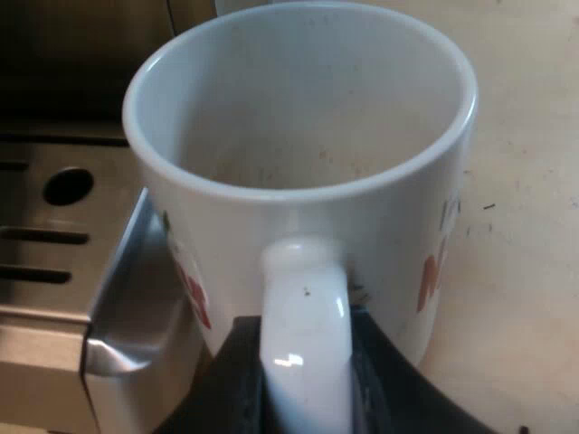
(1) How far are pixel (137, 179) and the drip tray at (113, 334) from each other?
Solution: 6.4 cm
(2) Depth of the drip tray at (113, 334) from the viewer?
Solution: 17.3 cm
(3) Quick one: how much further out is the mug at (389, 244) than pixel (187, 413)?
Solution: 4.8 cm
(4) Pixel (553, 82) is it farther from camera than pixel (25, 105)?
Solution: Yes
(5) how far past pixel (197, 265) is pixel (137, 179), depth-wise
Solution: 7.8 cm
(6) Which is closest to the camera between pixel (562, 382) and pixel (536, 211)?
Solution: Pixel (562, 382)
